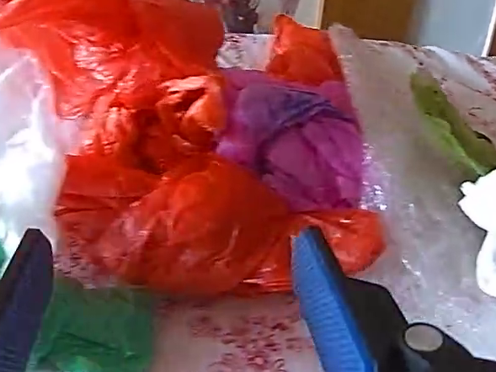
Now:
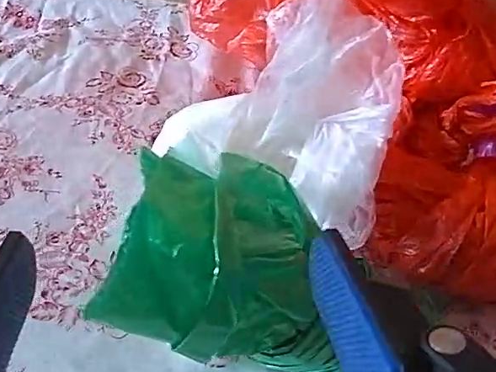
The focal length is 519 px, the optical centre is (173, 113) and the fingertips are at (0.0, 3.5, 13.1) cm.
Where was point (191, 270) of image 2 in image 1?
out of view
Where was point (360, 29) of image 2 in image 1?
[9, 61]
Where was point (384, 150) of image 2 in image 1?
[62, 163]
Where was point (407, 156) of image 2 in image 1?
[110, 166]
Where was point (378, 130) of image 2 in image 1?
[48, 146]
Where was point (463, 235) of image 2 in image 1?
[147, 234]
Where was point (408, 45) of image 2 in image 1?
[105, 62]
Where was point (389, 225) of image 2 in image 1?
[85, 231]
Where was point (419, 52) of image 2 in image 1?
[117, 66]
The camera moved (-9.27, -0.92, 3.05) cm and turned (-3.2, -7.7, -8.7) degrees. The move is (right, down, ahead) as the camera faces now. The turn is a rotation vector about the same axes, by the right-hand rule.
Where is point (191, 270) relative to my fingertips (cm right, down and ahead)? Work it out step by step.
Match in image 1: out of view, so can't triangulate
Estimated depth ≈ 11.8 cm
Right of the camera = (x - centre x) · depth / focal length = (191 - 173) · 11.8 / 519 = 0.4 cm
Down from the camera = (y - centre y) · depth / focal length = (270 - 113) · 11.8 / 519 = 3.6 cm
Offset = (right, down, depth) - fingertips = (0.4, 3.6, 11.8) - (0.0, 3.5, 13.1) = (0.4, 0.1, -1.3) cm
Would the fingertips close on that exact spot? yes
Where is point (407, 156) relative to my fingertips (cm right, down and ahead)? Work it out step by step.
Match in image 1: (110, 166)
Lens distortion: too large to triangulate
Estimated depth ≈ 18.7 cm
Right of the camera ≈ 9.1 cm
Down from the camera ≈ 1.7 cm
Offset = (right, down, depth) - fingertips = (9.1, 1.7, 18.7) - (0.0, 3.5, 13.1) = (9.1, -1.8, 5.6) cm
Would the fingertips close on that exact spot? no
